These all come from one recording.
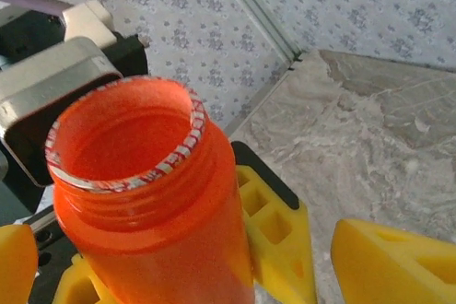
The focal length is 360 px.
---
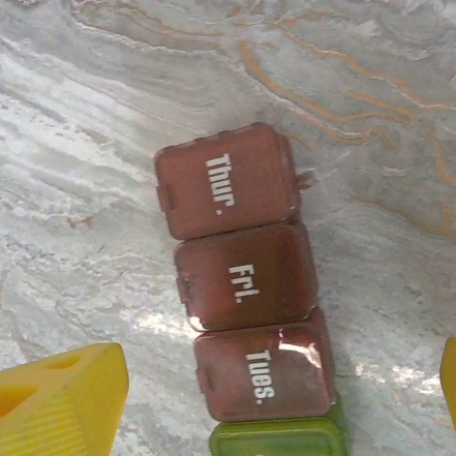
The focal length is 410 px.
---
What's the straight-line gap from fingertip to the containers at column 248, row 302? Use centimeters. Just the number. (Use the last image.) 3
